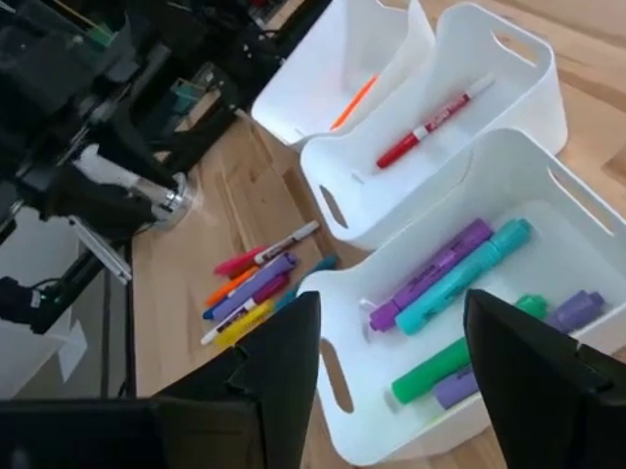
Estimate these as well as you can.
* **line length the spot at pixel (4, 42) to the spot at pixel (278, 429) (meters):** 0.328
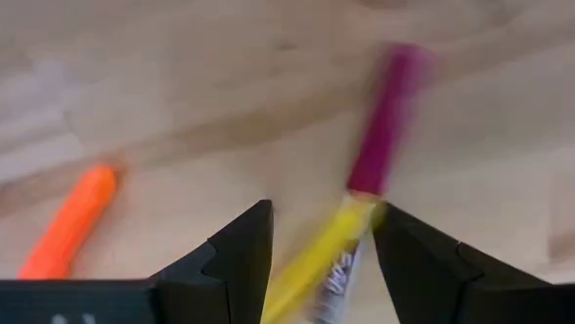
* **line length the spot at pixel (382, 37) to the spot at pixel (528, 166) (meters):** 0.062
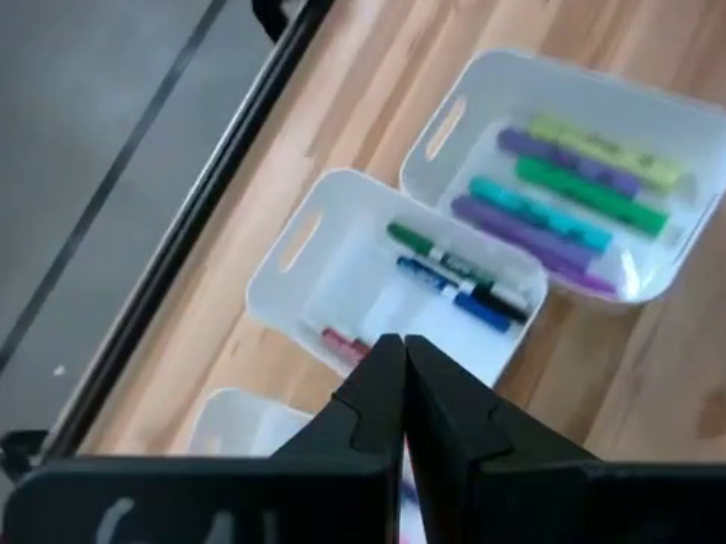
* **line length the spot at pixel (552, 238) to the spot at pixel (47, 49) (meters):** 2.753
